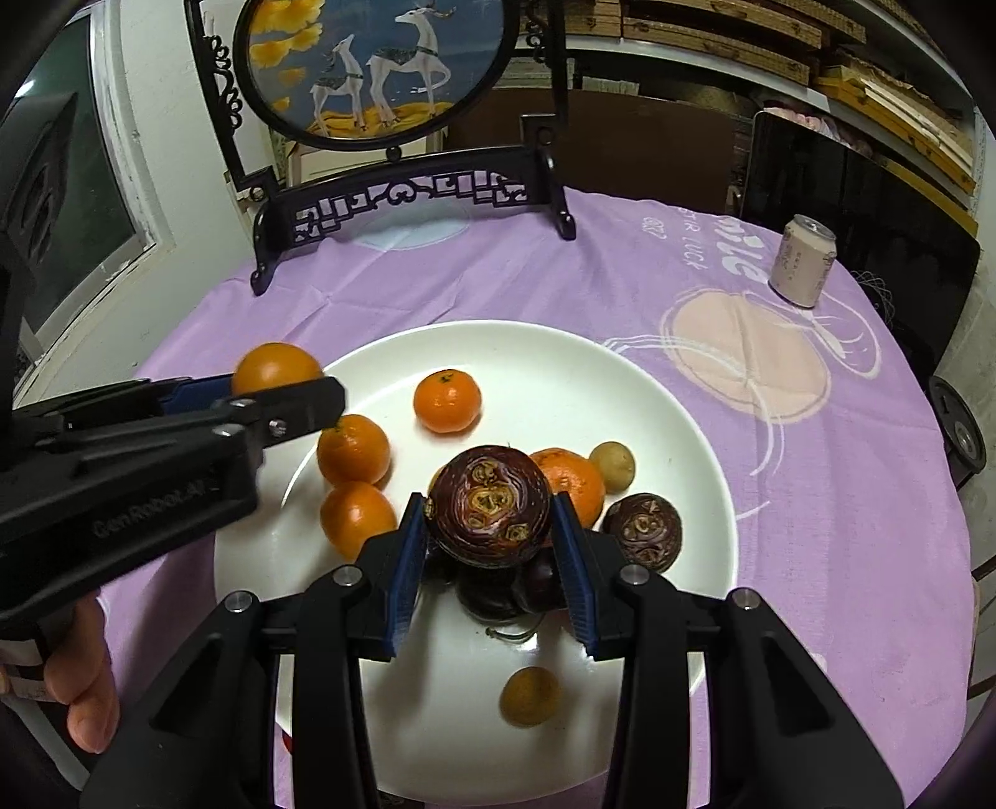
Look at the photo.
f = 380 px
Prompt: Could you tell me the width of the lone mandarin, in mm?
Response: 38

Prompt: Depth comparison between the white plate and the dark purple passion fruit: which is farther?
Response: white plate

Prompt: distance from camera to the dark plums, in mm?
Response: 128

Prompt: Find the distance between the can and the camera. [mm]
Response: 268

